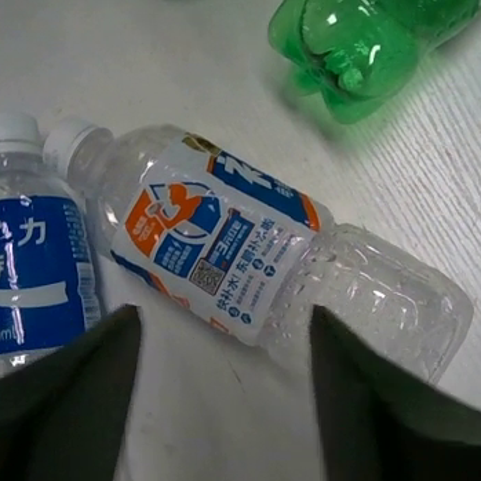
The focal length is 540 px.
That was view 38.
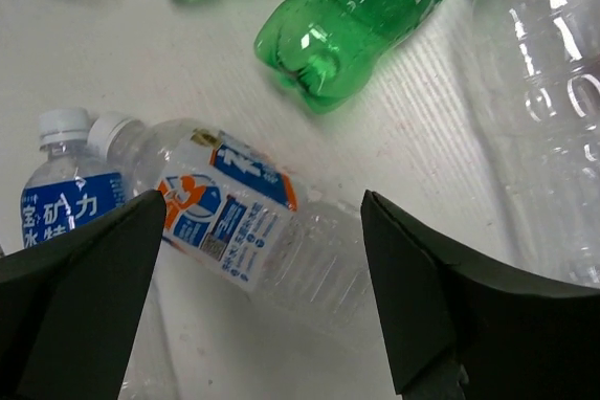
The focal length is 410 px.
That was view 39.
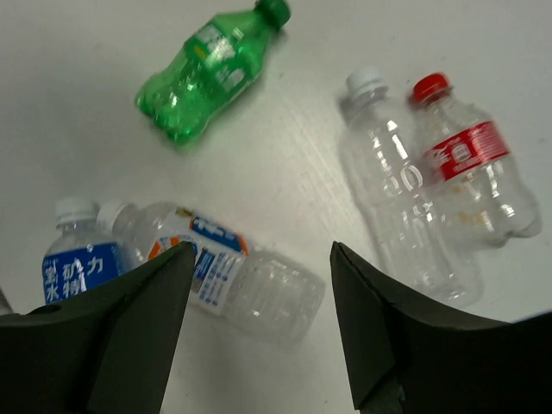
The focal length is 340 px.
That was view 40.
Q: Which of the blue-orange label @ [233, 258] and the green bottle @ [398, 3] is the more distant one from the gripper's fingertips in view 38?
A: The green bottle
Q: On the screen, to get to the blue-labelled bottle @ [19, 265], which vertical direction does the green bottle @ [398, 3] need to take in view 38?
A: Down
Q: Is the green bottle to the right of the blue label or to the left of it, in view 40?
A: Right
